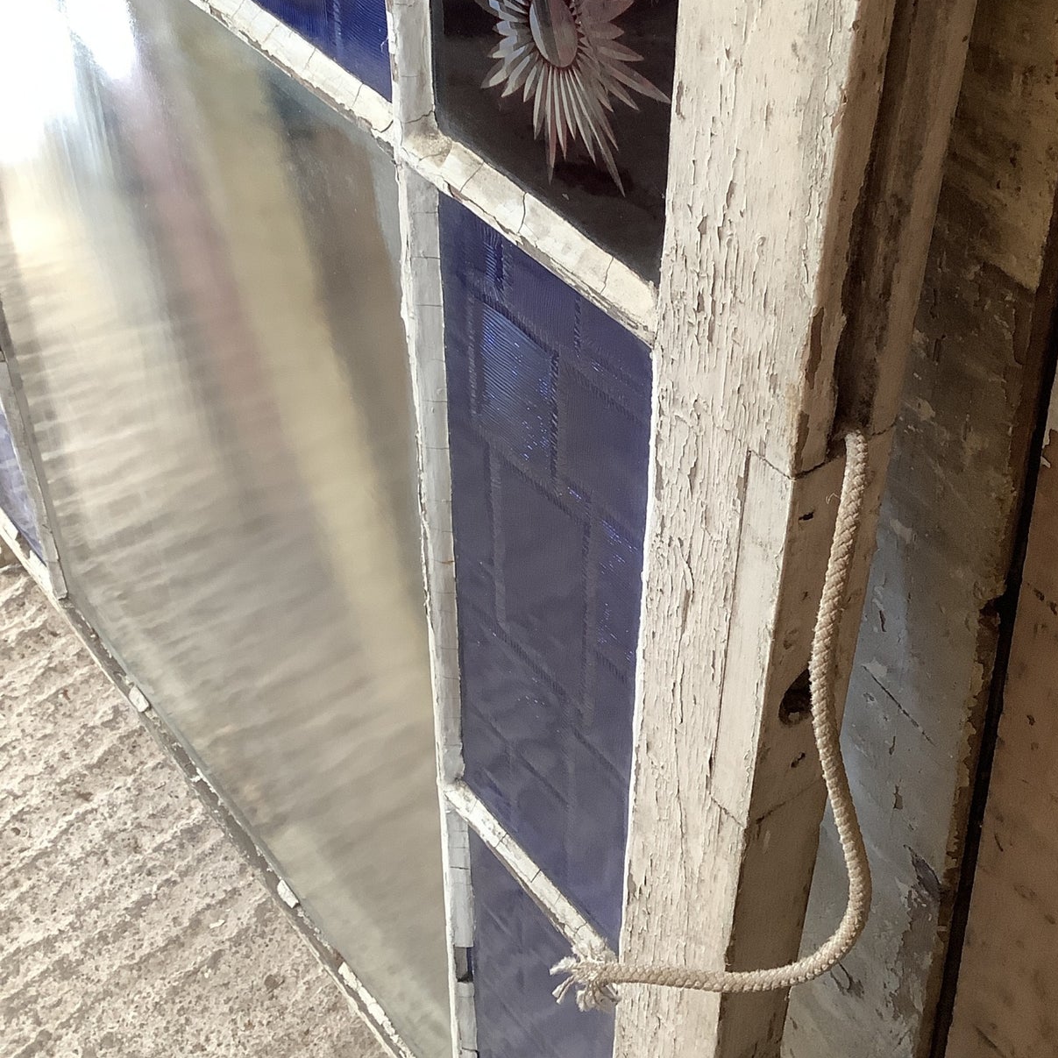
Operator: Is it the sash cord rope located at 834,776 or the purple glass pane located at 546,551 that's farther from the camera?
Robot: purple glass pane
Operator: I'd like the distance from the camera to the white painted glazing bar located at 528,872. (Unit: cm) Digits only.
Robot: 89.1
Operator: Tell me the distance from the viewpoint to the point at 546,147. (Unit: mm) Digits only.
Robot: 676
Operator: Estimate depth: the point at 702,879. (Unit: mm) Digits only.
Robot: 718
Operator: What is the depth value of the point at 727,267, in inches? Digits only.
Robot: 23.7
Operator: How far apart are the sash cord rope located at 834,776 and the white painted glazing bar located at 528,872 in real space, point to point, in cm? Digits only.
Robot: 27.3
